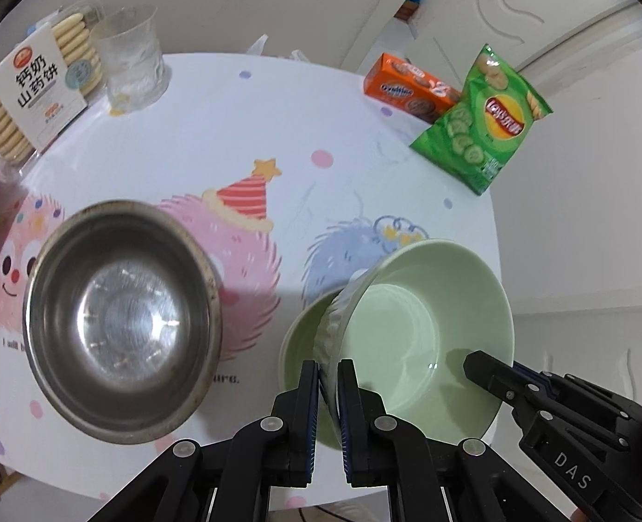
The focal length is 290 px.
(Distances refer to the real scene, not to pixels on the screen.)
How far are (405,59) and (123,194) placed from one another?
2.016m

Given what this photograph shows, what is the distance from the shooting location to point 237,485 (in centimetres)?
4.6

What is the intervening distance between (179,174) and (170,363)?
0.180 meters

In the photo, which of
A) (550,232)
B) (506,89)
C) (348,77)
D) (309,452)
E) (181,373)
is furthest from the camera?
(550,232)

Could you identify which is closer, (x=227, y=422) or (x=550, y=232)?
(x=227, y=422)

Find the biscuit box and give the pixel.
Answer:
(38, 85)

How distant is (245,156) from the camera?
0.275 m

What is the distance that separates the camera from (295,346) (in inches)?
8.18

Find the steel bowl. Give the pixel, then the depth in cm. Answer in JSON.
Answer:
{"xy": [122, 322], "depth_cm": 20.8}

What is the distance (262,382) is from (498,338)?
0.196 metres

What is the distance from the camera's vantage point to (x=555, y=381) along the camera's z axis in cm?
11.8

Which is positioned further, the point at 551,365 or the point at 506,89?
the point at 551,365

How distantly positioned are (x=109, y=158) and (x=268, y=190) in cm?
18.6

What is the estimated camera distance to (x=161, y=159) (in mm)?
248

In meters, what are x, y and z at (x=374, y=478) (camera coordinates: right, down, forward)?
(0.014, 0.057, 0.058)

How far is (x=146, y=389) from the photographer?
198 millimetres

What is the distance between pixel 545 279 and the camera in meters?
0.859

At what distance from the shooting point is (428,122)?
14.42 inches

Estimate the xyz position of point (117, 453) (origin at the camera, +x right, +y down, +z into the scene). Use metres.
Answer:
(-0.202, 0.176, 0.175)
